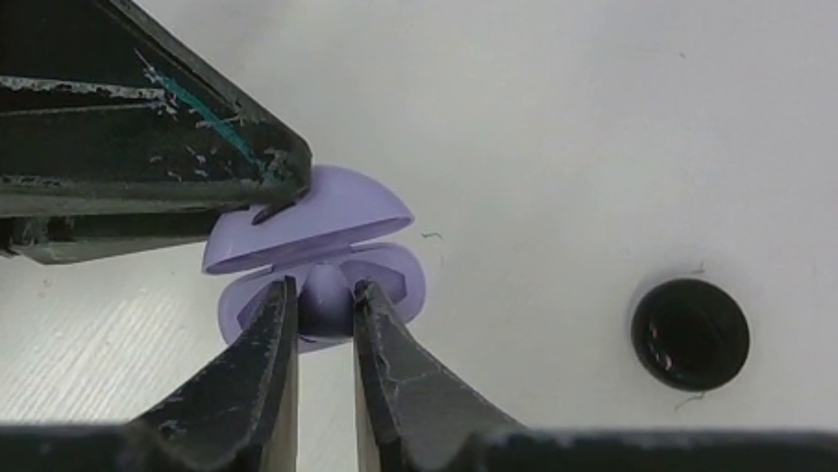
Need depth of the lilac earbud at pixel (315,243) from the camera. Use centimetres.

About 15.1 cm.

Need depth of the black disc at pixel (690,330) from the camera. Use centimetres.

About 30.9 cm.

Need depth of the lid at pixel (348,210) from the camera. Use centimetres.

About 15.0 cm.

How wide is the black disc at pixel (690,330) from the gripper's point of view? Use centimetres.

About 4.8 cm.

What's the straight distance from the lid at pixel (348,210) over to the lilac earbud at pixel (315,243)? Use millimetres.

About 10 mm.

